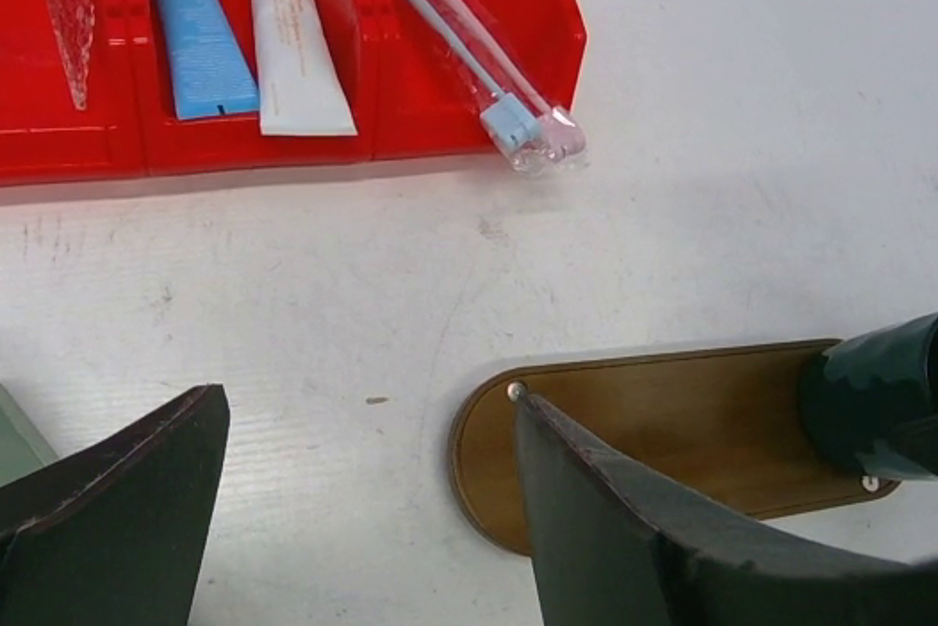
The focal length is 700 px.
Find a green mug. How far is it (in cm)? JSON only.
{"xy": [887, 382], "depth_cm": 35.9}
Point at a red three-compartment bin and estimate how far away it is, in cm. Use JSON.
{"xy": [31, 136], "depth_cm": 33.0}
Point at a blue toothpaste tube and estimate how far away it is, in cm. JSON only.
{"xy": [213, 86], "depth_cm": 35.8}
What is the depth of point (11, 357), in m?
0.344
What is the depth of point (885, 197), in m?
0.523
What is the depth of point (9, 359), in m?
0.343
